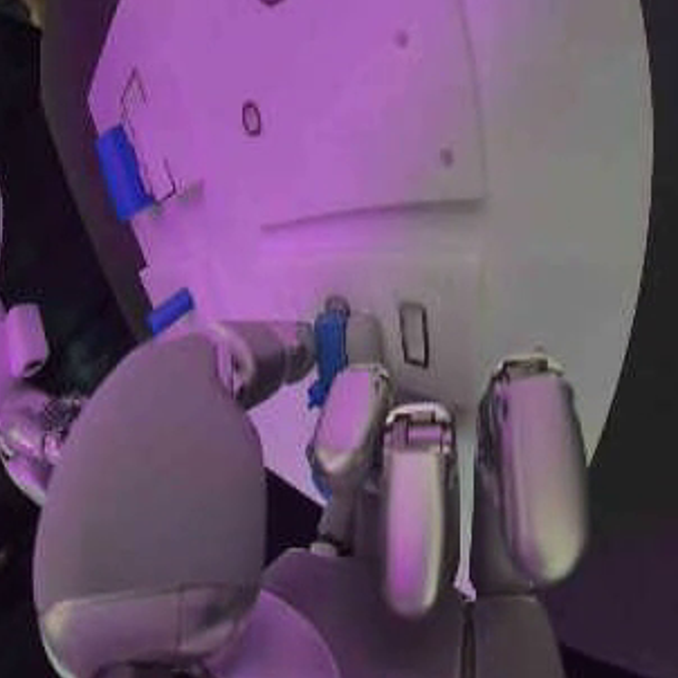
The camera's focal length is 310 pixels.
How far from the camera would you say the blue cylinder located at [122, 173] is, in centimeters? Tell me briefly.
Somewhere near 18.3 cm.

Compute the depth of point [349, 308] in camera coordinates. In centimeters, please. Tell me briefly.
That's 13.5 cm.

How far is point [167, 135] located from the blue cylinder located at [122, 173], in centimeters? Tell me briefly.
My estimate is 7.7 cm.

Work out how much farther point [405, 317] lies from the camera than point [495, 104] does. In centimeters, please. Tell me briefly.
The gap is 4.5 cm.

